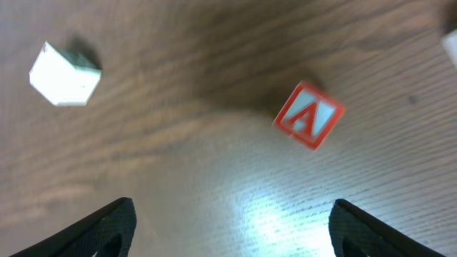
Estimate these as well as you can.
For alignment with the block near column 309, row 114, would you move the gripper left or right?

Right

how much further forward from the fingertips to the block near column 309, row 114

Approx. 5.3 cm

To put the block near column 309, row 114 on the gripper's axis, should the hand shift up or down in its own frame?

Up

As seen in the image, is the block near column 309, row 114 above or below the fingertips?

Above

